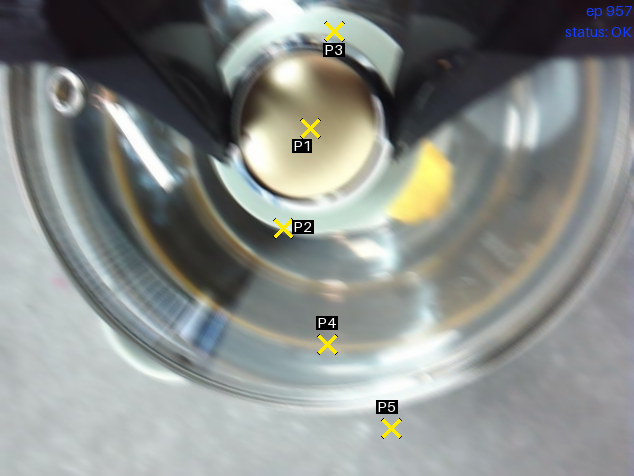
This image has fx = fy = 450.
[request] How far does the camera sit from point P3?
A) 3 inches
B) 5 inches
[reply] B
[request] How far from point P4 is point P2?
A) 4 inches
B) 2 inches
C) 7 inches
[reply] A
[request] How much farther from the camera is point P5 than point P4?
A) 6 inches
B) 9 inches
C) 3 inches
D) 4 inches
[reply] A
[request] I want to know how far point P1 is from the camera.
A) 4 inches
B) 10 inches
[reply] A
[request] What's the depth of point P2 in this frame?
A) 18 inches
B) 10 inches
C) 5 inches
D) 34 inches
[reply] C
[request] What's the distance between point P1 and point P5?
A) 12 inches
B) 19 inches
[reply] A
